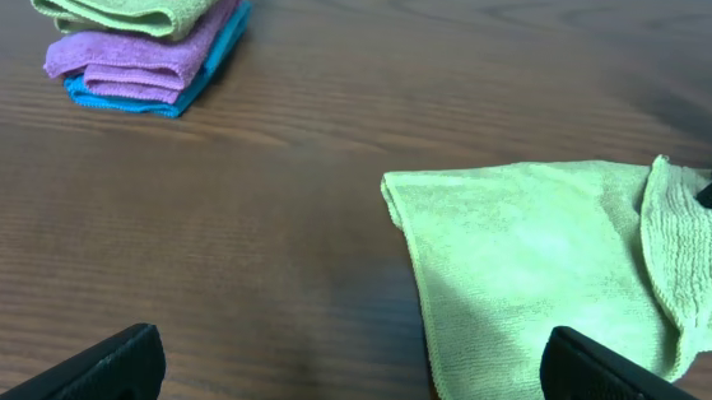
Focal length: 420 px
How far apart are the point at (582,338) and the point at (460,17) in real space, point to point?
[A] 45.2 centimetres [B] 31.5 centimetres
A
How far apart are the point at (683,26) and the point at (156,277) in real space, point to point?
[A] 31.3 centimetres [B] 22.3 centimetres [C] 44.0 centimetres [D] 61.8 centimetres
D
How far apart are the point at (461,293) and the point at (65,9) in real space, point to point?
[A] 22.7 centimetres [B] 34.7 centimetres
B
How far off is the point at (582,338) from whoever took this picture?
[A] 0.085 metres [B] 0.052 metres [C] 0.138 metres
A
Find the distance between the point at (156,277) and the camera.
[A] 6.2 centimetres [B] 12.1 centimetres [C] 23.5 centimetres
C
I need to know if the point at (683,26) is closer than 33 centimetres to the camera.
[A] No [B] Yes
A
